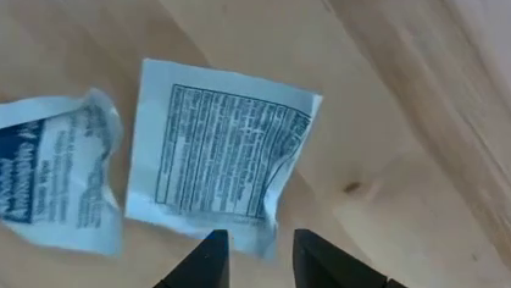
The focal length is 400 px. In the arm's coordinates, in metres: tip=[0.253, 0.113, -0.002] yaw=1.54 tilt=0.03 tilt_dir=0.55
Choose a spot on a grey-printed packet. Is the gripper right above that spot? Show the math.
Grey-printed packet: at (253, 230)
Where the gripper would land: (267, 233)
Error right in the picture ~ -0.004 m
Error up in the picture ~ 0.002 m
Picture right, in the arm's axes = (cos(yaw), sin(yaw)) = (cos(1.54), sin(1.54)) = (0.031, 1.000)
Picture up, in the arm's axes = (-sin(yaw), cos(yaw)) = (-1.000, 0.031)
Move = error right * picture right + error up * picture up = -0.004 * (0.031, 1.000) + 0.002 * (-1.000, 0.031) = (-0.002, -0.004) m
Target = tip + move = (0.253, 0.113) + (-0.002, -0.004) = (0.251, 0.109) m
Length of the move = sqrt((-0.002)**2 + (-0.004)**2) = 0.004 m
Lined up (within 0.02 m)? 0.004 < 0.02, so yes
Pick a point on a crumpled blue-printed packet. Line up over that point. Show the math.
Crumpled blue-printed packet: at (33, 175)
Where the gripper would land: (267, 233)
Error right in the picture ~ -0.063 m
Error up in the picture ~ 0.021 m
Picture right, in the arm's axes = (cos(yaw), sin(yaw)) = (cos(1.54), sin(1.54)) = (0.031, 1.000)
Picture up, in the arm's axes = (-sin(yaw), cos(yaw)) = (-1.000, 0.031)
Move = error right * picture right + error up * picture up = -0.063 * (0.031, 1.000) + 0.021 * (-1.000, 0.031) = (-0.023, -0.062) m
Target = tip + move = (0.253, 0.113) + (-0.023, -0.062) = (0.230, 0.051) m
Length of the move = sqrt((-0.023)**2 + (-0.062)**2) = 0.066 m
Lined up before the move (within 0.02 m)? 0.066 >= 0.02, so no
